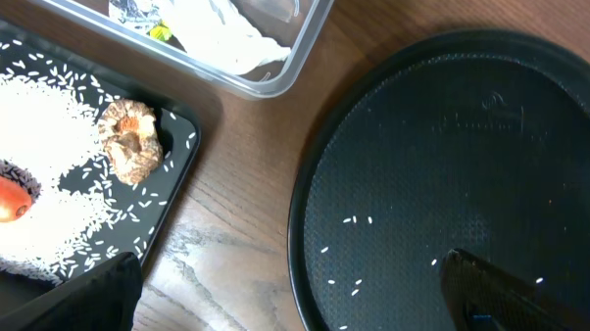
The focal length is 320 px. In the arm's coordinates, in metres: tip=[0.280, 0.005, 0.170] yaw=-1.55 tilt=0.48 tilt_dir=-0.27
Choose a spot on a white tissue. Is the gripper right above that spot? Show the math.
White tissue: at (219, 37)
Spot straight below the gripper: (260, 195)
Gap right in the image ≈ -0.034 m
Gap up in the image ≈ 0.124 m
Image right, in the arm's axes = (cos(yaw), sin(yaw)) = (cos(-1.55), sin(-1.55)) = (0.021, -1.000)
Image up, in the arm's axes = (-sin(yaw), cos(yaw)) = (1.000, 0.021)
Move = gap right × image right + gap up × image up = -0.034 × (0.021, -1.000) + 0.124 × (1.000, 0.021) = (0.123, 0.037) m
Goal = tip + move = (0.280, 0.005) + (0.123, 0.037) = (0.403, 0.042) m
Length of the move = √(0.123² + 0.037²) = 0.128 m
Lined up (within 0.02 m)? 0.128 ≥ 0.02, so no
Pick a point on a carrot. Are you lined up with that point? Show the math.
Carrot: at (3, 200)
Spot straight below the gripper: (260, 195)
Gap right in the image ≈ -0.186 m
Gap up in the image ≈ 0.000 m
Image right, in the arm's axes = (cos(yaw), sin(yaw)) = (cos(-1.55), sin(-1.55)) = (0.021, -1.000)
Image up, in the arm's axes = (-sin(yaw), cos(yaw)) = (1.000, 0.021)
Move = gap right × image right + gap up × image up = -0.186 × (0.021, -1.000) + 0.000 × (1.000, 0.021) = (-0.004, 0.186) m
Goal = tip + move = (0.280, 0.005) + (-0.004, 0.186) = (0.276, 0.191) m
Length of the move = √((-0.004)² + 0.186²) = 0.186 m
Lined up (within 0.02 m)? 0.186 ≥ 0.02, so no
